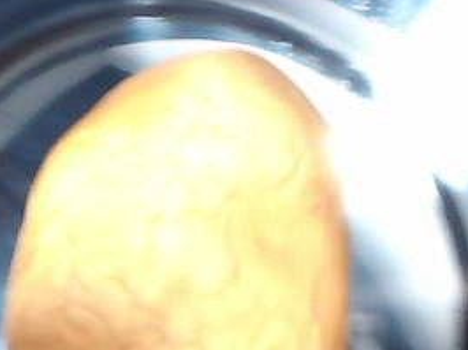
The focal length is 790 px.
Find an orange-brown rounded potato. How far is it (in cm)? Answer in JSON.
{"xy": [178, 282], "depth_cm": 10.0}
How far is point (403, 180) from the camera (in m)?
0.168
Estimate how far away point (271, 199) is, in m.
0.109
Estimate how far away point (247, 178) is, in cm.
10.8
